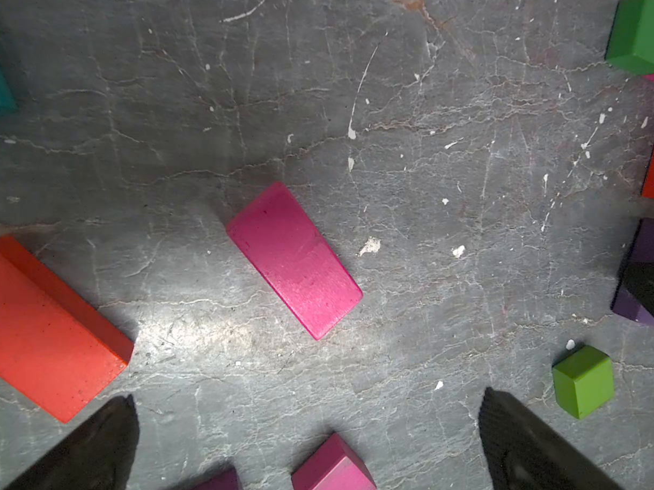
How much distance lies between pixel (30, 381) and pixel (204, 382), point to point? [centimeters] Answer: Estimated: 6.3 centimeters.
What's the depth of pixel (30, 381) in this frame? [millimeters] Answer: The depth is 123 millimeters.
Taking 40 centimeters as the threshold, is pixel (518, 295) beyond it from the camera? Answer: No.
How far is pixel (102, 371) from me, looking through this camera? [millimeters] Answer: 130 millimeters.
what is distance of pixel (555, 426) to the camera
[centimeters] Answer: That's 25.3 centimeters.
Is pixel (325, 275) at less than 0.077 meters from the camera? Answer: No.
